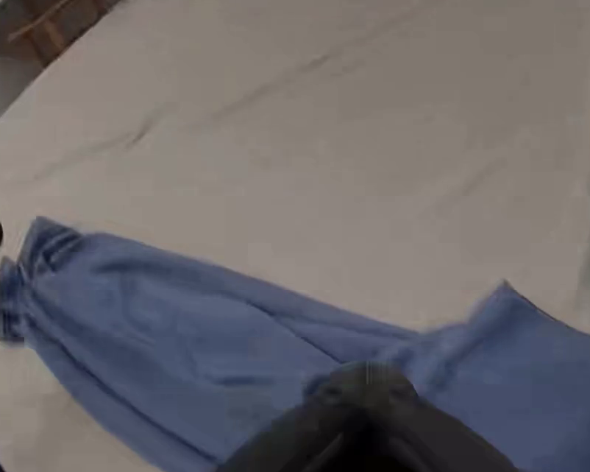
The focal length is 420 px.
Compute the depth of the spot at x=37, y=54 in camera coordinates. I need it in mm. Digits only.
1510
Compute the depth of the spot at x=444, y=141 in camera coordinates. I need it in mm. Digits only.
370
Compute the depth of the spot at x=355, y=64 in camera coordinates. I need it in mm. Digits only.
496
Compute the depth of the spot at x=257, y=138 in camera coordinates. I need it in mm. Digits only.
468
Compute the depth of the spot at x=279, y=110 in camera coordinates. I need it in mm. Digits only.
489
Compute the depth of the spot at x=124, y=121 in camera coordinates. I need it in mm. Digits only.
623
